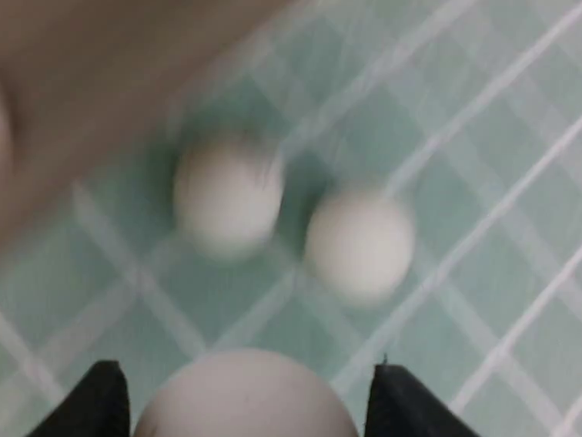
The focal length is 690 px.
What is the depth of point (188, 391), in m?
0.116
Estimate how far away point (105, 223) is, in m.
0.237
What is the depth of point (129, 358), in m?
0.231
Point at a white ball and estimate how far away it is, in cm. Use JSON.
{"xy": [362, 231], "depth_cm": 26.5}
